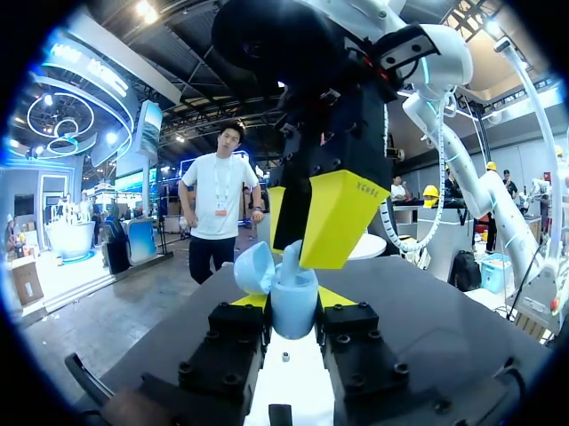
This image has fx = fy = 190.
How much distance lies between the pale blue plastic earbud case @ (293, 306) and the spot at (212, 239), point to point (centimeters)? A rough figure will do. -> 120 centimetres
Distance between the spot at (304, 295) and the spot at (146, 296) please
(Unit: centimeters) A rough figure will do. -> 226 centimetres
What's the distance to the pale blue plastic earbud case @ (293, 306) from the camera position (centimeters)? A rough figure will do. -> 8 centimetres
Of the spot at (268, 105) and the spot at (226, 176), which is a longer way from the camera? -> the spot at (268, 105)
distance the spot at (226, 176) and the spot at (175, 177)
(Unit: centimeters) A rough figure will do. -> 577 centimetres
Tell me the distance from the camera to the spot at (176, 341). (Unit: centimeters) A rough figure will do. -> 22 centimetres
